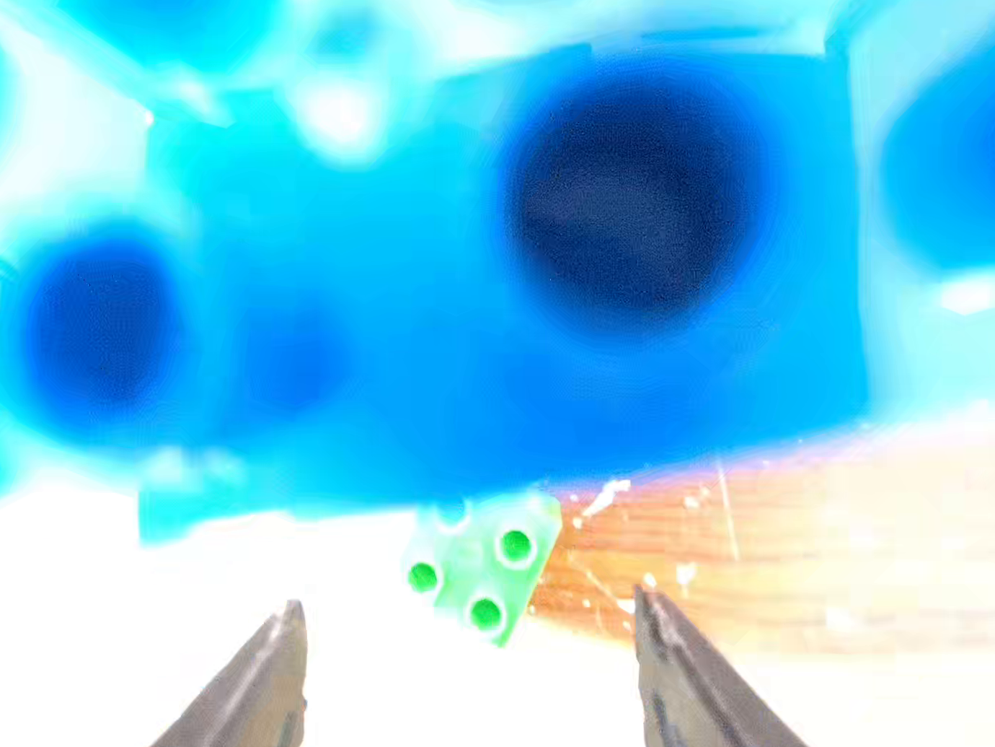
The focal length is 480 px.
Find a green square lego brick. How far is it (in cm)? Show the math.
Pixel: (479, 550)
Edges: (417, 522), (539, 577)
Size in pixels = sqrt((539 - 417)^2 + (577 - 522)^2) = 134 px
Physical size ≈ 3.0 cm
Depth = focal length * physical size / size in pixels = 480 * 3.0 / 134 = 10.7 cm
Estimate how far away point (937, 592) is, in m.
0.114
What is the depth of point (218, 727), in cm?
6.4
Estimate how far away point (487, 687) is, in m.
0.131
